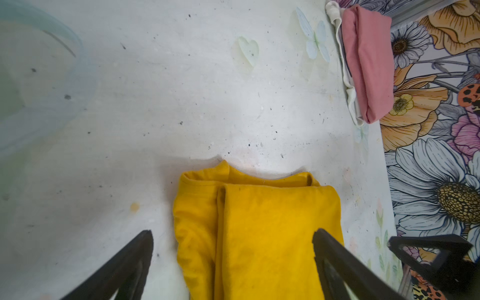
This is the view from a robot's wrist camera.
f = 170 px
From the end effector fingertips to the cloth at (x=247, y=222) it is 52mm.
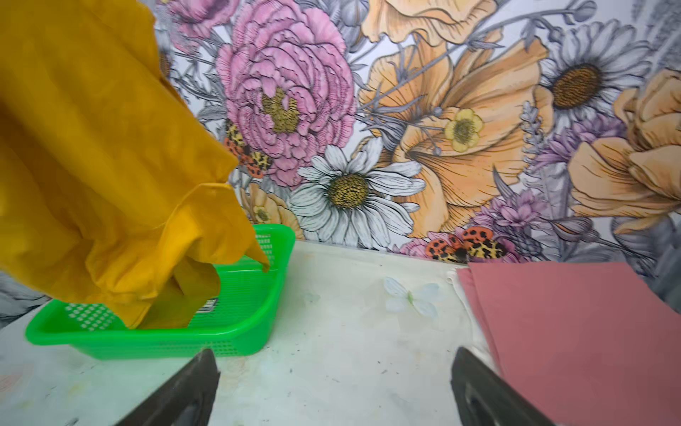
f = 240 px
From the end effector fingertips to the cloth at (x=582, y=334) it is 382mm.
